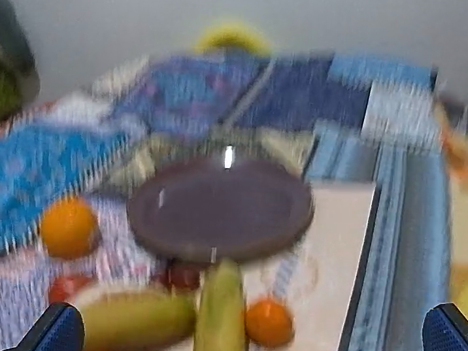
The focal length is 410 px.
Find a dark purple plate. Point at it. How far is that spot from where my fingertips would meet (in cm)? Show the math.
Where the fingertips would meet: pixel (254, 307), depth ≈ 12.9 cm
Dark purple plate: pixel (217, 207), depth ≈ 42.9 cm
Ahead = object depth - fingertip depth = 42.9 - 12.9 = 30.0 cm
Right of the fingertips ≈ -3.6 cm
Down from the fingertips ≈ -2.5 cm
Straight-line distance = √(ahead² + right² + down²) = √(30.0² + (-3.6)² + (-2.5)²) = 30.3 cm
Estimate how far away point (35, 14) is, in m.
1.422
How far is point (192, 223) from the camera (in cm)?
41.0
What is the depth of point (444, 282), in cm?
33.0
